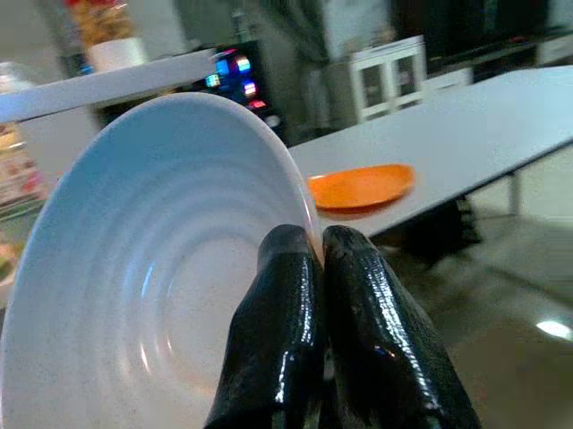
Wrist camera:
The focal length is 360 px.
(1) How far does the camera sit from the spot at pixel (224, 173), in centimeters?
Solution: The estimated depth of the spot at pixel (224, 173) from the camera is 14.4 centimeters.
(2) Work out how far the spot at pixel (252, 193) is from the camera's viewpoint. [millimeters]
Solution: The estimated depth of the spot at pixel (252, 193) from the camera is 136 millimeters.
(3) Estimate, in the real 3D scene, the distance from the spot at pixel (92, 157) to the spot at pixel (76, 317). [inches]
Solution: Going straight from the spot at pixel (92, 157) to the spot at pixel (76, 317) covers 2.8 inches.
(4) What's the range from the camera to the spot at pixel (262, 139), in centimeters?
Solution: Along the camera's viewing axis, the spot at pixel (262, 139) is 10.6 centimeters out.
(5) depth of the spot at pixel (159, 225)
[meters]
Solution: The range from the camera to the spot at pixel (159, 225) is 0.165 meters.
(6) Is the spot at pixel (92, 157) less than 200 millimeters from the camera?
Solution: Yes.
